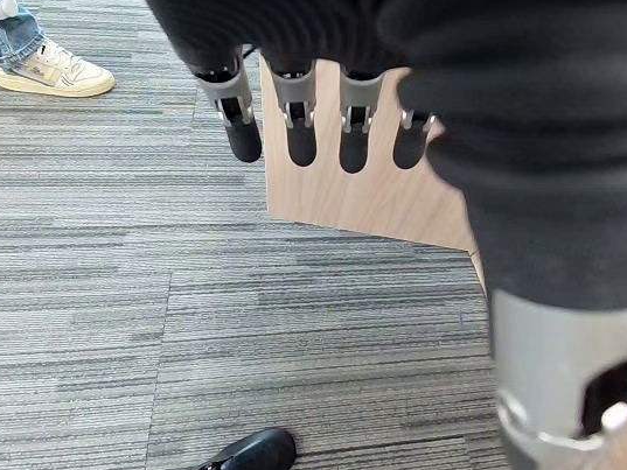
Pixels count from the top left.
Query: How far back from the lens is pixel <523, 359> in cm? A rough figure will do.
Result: Estimated at 7cm.
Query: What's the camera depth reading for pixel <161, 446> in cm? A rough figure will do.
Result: Depth: 47cm.
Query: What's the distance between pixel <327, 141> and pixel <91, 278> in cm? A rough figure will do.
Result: I'd say 44cm.
